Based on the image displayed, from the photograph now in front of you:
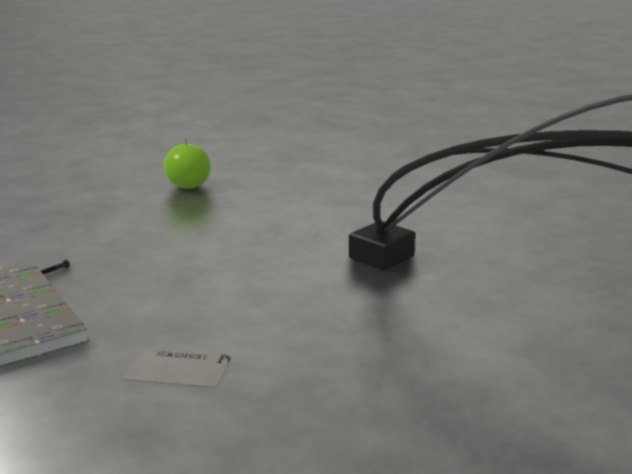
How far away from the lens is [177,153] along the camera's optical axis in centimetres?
119.3

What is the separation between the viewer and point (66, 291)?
0.926m

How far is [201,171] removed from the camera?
1198mm

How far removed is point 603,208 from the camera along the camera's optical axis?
3.723 feet

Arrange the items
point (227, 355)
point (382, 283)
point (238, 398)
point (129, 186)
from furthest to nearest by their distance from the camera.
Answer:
point (129, 186) → point (382, 283) → point (227, 355) → point (238, 398)

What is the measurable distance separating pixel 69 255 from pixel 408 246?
0.398m

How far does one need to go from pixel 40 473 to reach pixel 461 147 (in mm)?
466

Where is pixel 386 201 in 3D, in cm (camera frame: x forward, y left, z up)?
(116.7, -9.6, 4.8)

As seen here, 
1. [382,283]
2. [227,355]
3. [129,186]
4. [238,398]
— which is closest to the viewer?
[238,398]

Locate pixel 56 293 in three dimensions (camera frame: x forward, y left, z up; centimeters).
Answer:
(89.0, 26.8, -5.9)

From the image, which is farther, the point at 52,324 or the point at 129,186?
the point at 129,186

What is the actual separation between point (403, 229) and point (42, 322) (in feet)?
1.339

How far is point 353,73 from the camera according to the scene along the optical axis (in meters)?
1.906

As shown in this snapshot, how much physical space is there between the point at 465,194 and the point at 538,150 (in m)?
0.391

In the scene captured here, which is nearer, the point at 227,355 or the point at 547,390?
the point at 547,390

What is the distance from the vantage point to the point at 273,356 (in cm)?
79.7

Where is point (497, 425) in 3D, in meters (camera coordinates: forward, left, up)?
(0.696, -0.147, -0.152)

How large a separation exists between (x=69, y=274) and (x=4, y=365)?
0.642 feet

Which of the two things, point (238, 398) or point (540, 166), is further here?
point (540, 166)

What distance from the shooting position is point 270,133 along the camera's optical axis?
1.475m

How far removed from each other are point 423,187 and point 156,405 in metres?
0.357

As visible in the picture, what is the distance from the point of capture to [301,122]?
5.041 ft

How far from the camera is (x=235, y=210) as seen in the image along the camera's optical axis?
114.2 cm
